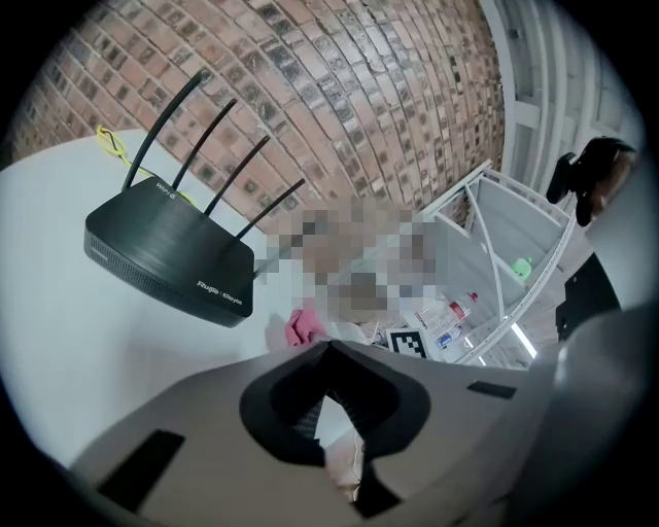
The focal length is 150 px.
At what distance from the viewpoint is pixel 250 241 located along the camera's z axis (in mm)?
436

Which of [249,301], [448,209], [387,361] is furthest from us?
[448,209]

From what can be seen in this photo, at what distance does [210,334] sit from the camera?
180 mm

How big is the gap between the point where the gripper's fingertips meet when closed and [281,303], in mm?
309

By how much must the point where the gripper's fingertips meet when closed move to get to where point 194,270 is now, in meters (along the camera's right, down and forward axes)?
(-0.188, -0.042, 0.061)

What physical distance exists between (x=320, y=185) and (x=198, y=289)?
0.478 metres

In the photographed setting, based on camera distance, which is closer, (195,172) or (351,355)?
(351,355)

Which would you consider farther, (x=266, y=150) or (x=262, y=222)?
(x=262, y=222)

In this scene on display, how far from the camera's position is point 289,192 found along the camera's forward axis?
11.82 inches

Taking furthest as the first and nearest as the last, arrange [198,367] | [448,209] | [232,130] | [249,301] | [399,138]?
[448,209]
[399,138]
[232,130]
[249,301]
[198,367]

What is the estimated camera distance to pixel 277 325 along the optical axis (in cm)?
31.7

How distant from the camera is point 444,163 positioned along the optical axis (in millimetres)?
589

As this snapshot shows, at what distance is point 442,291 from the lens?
1230 millimetres

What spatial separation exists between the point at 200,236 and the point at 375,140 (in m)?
0.586

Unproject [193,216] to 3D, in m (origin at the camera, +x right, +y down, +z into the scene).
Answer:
(-0.235, -0.078, 0.216)

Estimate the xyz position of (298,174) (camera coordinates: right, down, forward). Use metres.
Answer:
(-0.097, -0.281, 0.458)

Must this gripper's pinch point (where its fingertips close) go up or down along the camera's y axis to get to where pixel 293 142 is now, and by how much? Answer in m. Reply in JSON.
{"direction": "up", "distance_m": 0.406}

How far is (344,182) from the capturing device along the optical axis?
527mm

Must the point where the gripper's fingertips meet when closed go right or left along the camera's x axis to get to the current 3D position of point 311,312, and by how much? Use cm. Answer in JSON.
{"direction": "left", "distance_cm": 3.7}

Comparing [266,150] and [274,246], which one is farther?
[274,246]

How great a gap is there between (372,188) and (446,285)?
3.420ft

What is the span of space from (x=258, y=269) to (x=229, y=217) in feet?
0.749

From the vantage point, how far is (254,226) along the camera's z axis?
51.3 cm

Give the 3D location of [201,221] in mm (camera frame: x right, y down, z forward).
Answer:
(-227, -71, 229)

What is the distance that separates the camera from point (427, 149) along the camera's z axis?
1.710 feet

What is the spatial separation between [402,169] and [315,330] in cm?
67.2

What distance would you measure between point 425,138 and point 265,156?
2.078 ft
